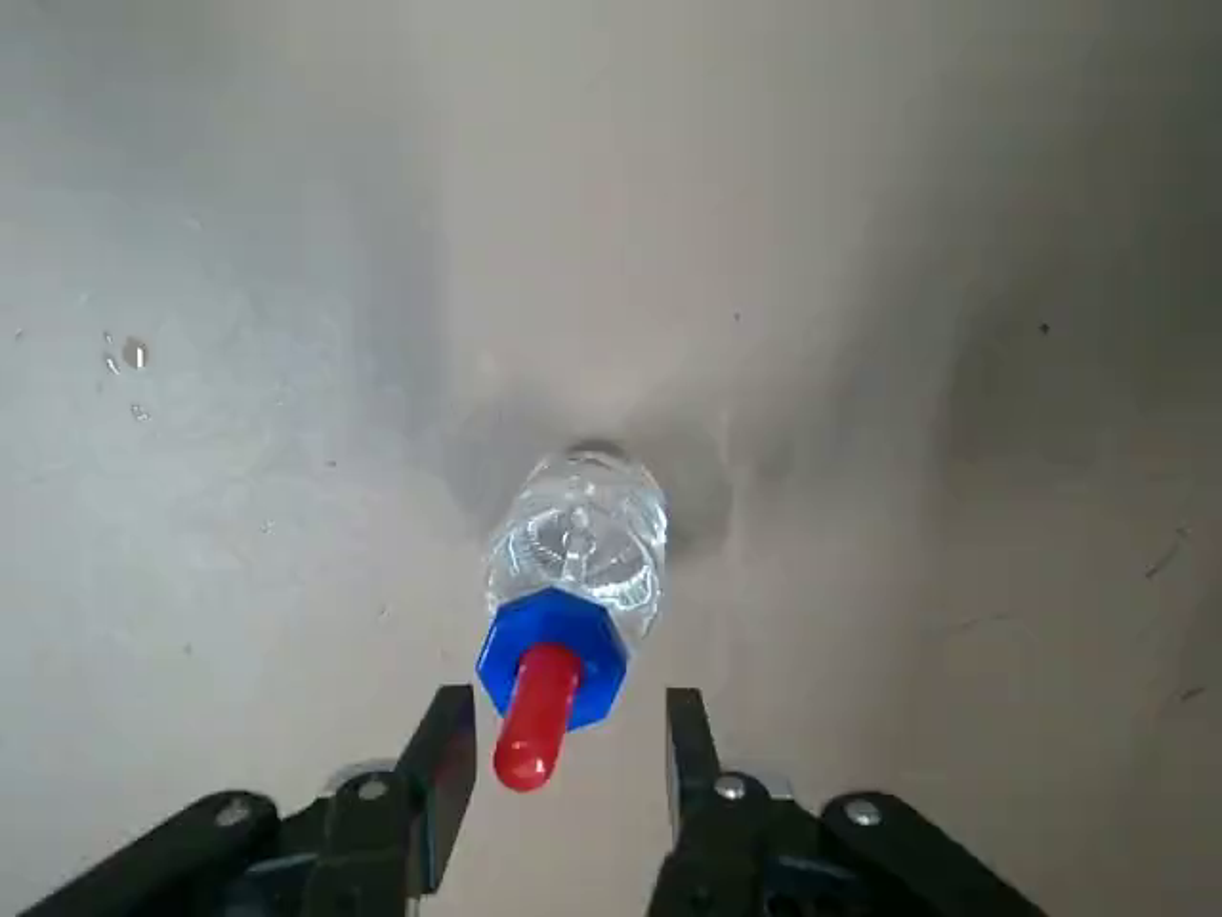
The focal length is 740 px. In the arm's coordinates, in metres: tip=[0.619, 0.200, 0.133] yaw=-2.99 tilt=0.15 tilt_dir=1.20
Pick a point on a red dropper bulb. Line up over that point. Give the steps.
Red dropper bulb: at (548, 669)
Spot straight below the gripper: (577, 700)
Offset right in the image: about -0.007 m
Offset up in the image: about 0.004 m
Image right, in the arm's axes = (cos(yaw), sin(yaw)) = (cos(-2.99), sin(-2.99)) = (-0.989, -0.151)
Image up, in the arm's axes = (-sin(yaw), cos(yaw)) = (0.151, -0.989)
Move = offset right * image right + offset up * image up = -0.007 * (-0.989, -0.151) + 0.004 * (0.151, -0.989) = (0.008, -0.003) m
Goal = tip + move = (0.619, 0.200) + (0.008, -0.003) = (0.627, 0.197) m
Distance to move = sqrt(0.008^2 + (-0.003)^2) = 0.009 m
Lined up already (within 0.02 m)? 0.009 < 0.02, so yes
